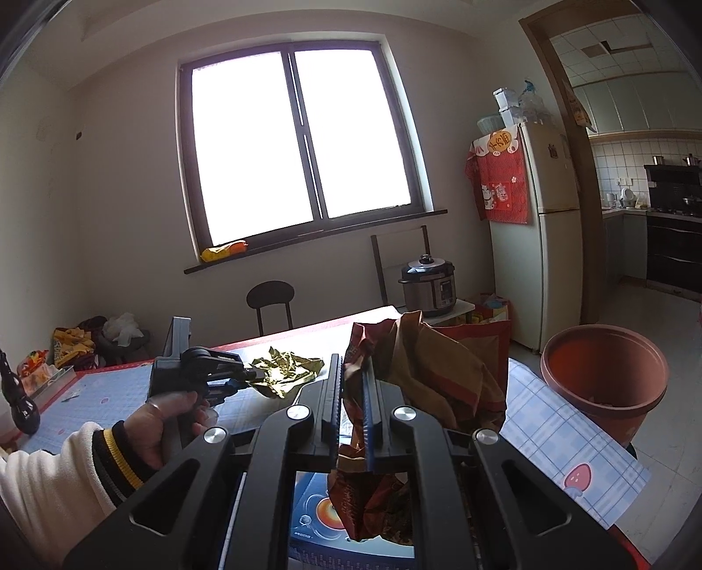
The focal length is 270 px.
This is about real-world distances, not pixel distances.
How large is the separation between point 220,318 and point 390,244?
105.2cm

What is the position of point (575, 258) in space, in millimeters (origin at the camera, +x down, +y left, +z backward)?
(-209, -1390, -1215)

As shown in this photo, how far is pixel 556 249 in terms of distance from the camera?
1156 millimetres

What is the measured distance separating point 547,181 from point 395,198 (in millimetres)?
979

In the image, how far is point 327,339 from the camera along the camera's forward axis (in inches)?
22.37

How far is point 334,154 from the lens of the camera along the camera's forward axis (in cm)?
151.2

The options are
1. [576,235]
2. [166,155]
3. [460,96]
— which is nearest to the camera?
[166,155]

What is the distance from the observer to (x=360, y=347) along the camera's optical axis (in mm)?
113

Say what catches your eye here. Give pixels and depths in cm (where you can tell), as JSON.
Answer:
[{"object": "dark bottle", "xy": [20, 395]}, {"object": "rice cooker", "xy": [428, 285], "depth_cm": 123.5}, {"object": "black chair", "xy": [268, 299], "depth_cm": 123.7}, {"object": "terracotta-coloured bucket", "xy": [606, 377]}, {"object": "crumpled red-brown snack bag", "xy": [430, 364], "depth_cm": 11.9}, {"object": "fridge", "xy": [540, 228], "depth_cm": 114.5}]

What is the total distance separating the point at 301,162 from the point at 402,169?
0.68 metres

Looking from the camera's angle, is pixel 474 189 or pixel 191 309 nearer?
pixel 191 309

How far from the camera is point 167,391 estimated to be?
23.0 centimetres

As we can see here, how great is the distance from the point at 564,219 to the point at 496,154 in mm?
553

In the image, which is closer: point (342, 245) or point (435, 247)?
point (342, 245)

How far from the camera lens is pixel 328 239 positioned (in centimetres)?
145.6

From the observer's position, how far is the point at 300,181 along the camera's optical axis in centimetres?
149.1

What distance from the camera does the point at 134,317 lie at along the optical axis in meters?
1.18

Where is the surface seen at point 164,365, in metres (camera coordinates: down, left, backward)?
(0.079, 0.198, -0.233)
